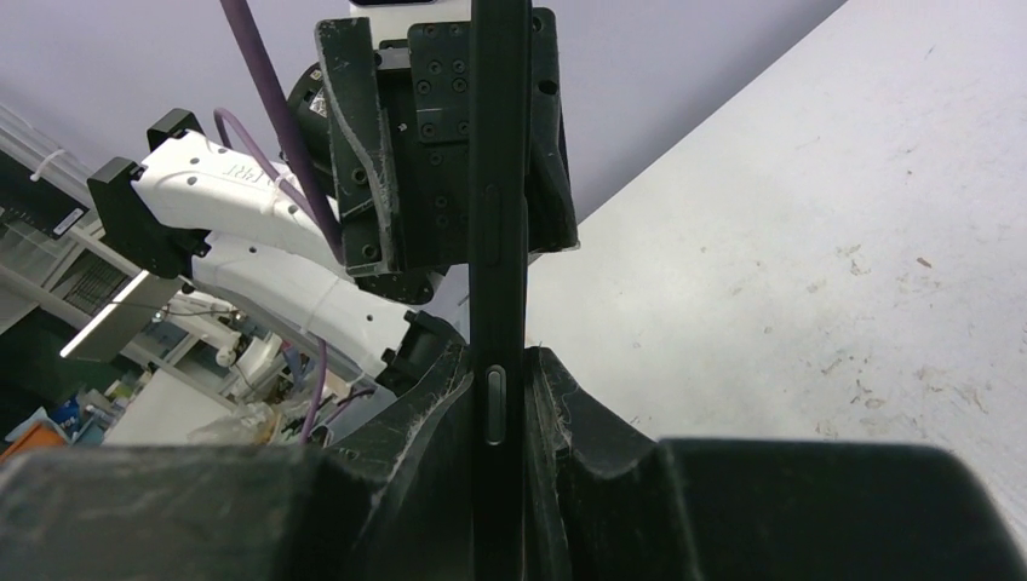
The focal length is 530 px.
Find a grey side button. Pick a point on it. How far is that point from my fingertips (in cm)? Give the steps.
Where the fingertips would meet: at (498, 354), depth ≈ 14.9 cm
Grey side button: at (493, 374), depth ≈ 11.6 cm
Forward = object depth - fingertip depth = 11.6 - 14.9 = -3.3 cm
Right of the fingertips ≈ -0.1 cm
Down from the fingertips ≈ 0.0 cm
Total distance = √(forward² + right² + down²) = √((-3.3)² + (-0.1)² + 0.0²) = 3.3 cm
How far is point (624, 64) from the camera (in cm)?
69.0
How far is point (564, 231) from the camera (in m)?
0.152
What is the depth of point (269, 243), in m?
0.401
